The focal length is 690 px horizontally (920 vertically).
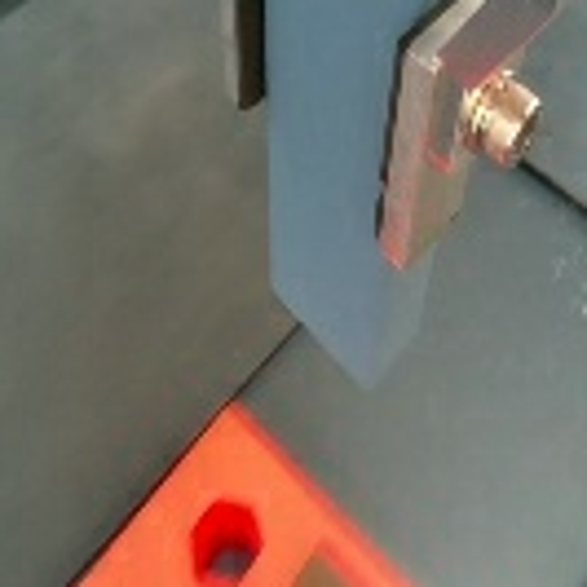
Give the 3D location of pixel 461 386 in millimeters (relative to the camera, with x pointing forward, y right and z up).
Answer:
(445, 108, -45)

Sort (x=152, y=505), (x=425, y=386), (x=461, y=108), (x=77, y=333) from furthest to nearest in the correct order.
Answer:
(x=425, y=386)
(x=77, y=333)
(x=152, y=505)
(x=461, y=108)

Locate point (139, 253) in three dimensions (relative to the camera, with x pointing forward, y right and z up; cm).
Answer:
(39.6, -8.8, 1.7)

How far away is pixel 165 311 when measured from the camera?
0.406 meters

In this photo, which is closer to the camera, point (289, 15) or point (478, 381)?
point (289, 15)

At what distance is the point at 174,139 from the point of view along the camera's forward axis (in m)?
0.406

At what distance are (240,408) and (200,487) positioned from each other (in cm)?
8.3

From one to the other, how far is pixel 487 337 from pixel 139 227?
0.234m

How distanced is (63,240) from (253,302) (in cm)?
12.1

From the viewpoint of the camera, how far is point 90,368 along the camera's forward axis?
38.2 centimetres

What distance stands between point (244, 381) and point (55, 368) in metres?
0.118

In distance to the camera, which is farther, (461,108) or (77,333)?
(77,333)

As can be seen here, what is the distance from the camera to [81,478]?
381mm

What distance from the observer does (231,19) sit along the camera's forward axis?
0.148m

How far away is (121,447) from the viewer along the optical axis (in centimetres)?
39.3

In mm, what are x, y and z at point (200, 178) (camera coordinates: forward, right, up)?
(416, -56, 52)

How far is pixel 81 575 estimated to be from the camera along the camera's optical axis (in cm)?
38.4

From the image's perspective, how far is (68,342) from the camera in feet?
1.231

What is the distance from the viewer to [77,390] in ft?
1.241

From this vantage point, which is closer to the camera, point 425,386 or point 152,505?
point 152,505

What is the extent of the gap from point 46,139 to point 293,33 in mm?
257

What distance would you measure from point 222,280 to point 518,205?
0.234 metres

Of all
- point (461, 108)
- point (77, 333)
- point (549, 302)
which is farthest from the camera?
point (549, 302)
